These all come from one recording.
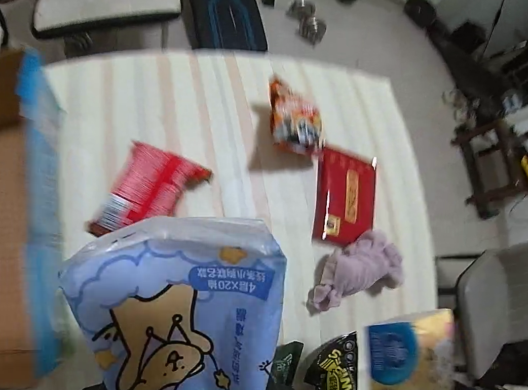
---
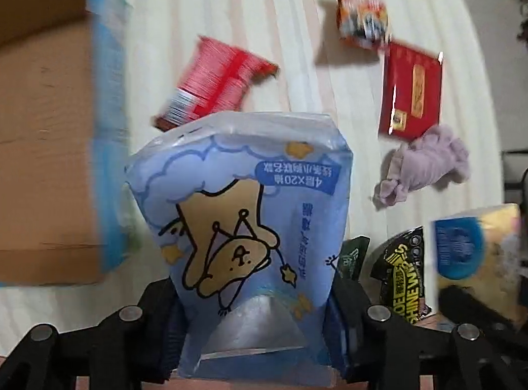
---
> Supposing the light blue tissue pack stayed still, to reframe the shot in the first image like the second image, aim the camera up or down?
Down.
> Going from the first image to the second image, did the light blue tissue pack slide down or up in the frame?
Up.
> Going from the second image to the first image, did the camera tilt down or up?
Up.
